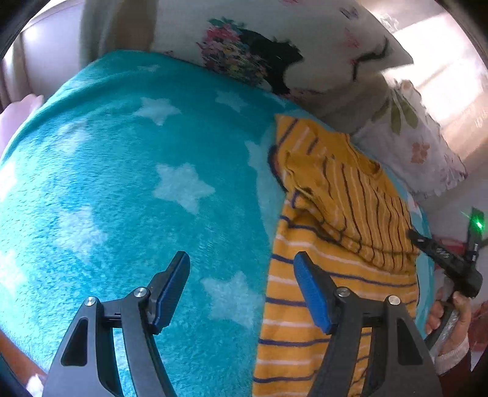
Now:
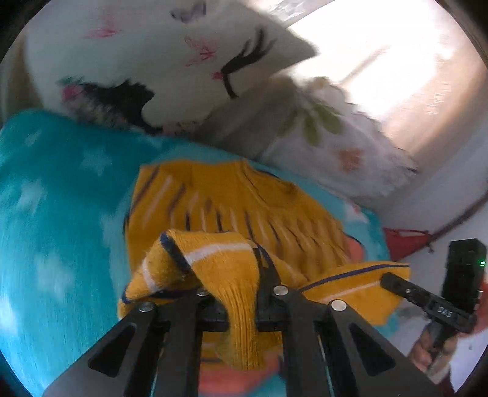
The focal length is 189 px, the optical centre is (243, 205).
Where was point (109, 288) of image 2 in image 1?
[254, 206]
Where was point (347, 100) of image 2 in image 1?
[421, 102]
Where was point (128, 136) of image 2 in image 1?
[255, 90]
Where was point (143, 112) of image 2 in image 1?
[286, 71]
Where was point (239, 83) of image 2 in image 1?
[362, 71]
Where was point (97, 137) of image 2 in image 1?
[227, 83]
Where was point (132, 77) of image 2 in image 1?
[292, 39]
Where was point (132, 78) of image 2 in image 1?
[291, 40]
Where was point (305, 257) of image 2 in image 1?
[391, 220]
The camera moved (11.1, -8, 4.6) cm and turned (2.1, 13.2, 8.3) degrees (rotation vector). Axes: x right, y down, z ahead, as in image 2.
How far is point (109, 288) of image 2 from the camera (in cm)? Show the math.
Same point in image 1: (254, 206)
Lens distortion: too large to triangulate
Estimated depth ~ 15.1 cm
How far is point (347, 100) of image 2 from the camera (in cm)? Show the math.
Same point in image 1: (421, 102)
Lens distortion: too large to triangulate
Estimated depth ~ 26.8 cm
